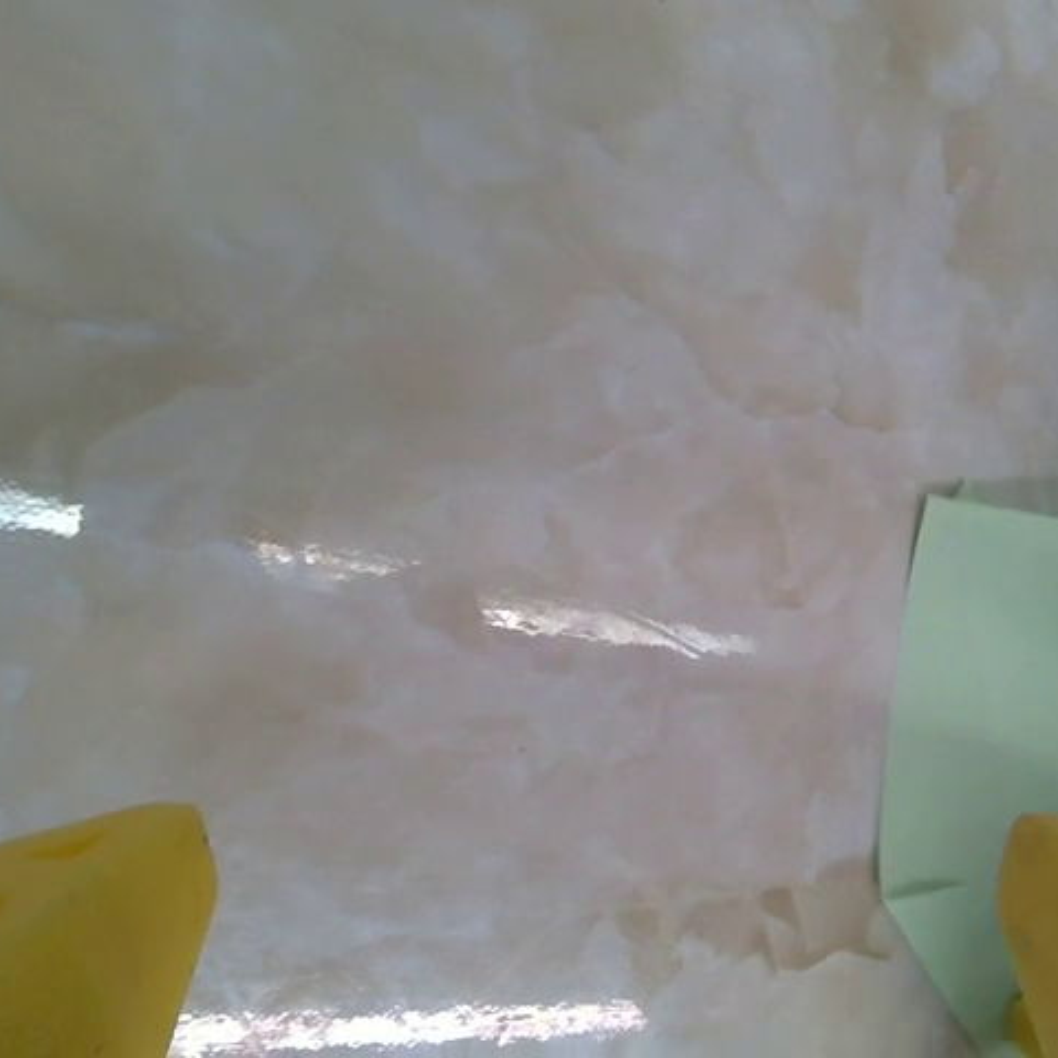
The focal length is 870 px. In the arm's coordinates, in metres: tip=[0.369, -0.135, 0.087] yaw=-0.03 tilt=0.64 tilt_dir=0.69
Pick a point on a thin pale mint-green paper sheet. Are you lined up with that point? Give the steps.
Thin pale mint-green paper sheet: pixel (1048, 627)
Going straight down, the gripper lands at: (409, 703)
Error right in the picture ≈ 0.172 m
Error up in the picture ≈ 0.003 m
Picture right, in the arm's axes = (cos(yaw), sin(yaw)) = (cos(-0.03), sin(-0.03)) = (1.000, -0.030)
Picture up, in the arm's axes = (-sin(yaw), cos(yaw)) = (0.030, 1.000)
Move = error right × picture right + error up × picture up = 0.172 × (1.000, -0.030) + 0.003 × (0.030, 1.000) = (0.172, -0.002) m
New position = tip + move = (0.369, -0.135) + (0.172, -0.002) = (0.541, -0.137) m
Length of the move = √(0.172² + (-0.002)²) = 0.172 m
Lined up (within 0.02 m)? 0.172 ≥ 0.02, so no
